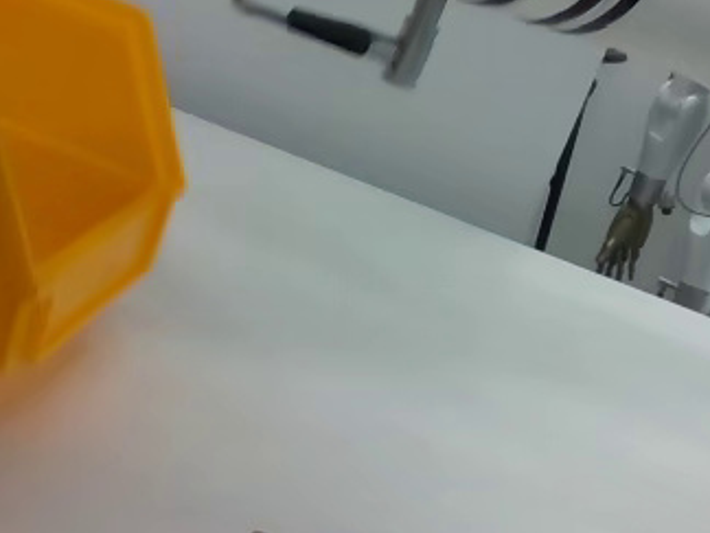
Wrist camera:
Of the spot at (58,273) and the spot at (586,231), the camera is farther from the spot at (586,231).
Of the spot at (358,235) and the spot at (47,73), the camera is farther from the spot at (358,235).
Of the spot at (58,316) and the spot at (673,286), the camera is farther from the spot at (673,286).
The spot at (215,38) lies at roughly 0.874 m from the camera.
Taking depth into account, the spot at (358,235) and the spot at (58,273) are 0.336 m apart.
